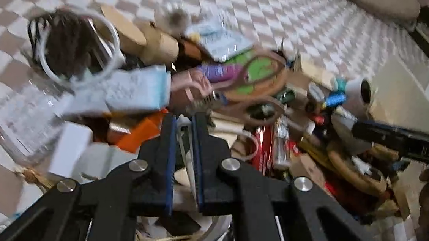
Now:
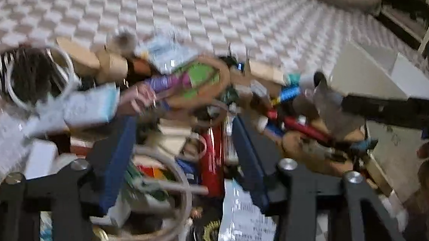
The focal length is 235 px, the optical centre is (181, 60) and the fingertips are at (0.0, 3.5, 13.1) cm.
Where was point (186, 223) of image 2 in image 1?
[223, 227]
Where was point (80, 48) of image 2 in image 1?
[125, 21]
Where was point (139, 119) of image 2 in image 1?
[193, 110]
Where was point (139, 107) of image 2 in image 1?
[194, 96]
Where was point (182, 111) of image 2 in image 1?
[236, 106]
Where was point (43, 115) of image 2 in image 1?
[80, 93]
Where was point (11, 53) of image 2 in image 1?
[48, 18]
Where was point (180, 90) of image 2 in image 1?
[239, 84]
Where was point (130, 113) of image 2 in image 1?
[183, 102]
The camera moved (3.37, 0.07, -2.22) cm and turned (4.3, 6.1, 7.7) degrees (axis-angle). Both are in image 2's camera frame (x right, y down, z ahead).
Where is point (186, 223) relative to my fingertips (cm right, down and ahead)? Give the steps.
Match in image 1: (223, 227)
Lens distortion: too large to triangulate
Estimated depth ~ 16.9 cm
Right of the camera ~ 0.4 cm
Down from the camera ~ 14.2 cm
Offset = (right, down, depth) - fingertips = (0.4, 14.2, 16.9) - (0.0, 3.5, 13.1) = (0.4, 10.7, 3.8) cm
Would closing now pinch that exact spot? no
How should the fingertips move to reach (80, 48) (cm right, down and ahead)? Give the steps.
Match in image 1: (125, 21)
Lens distortion: too large to triangulate
Estimated depth ~ 28.7 cm
Right of the camera ~ -13.3 cm
Down from the camera ~ -1.6 cm
Offset = (right, down, depth) - fingertips = (-13.3, -1.6, 28.7) - (0.0, 3.5, 13.1) = (-13.3, -5.1, 15.6) cm
Would closing now pinch that exact spot? no
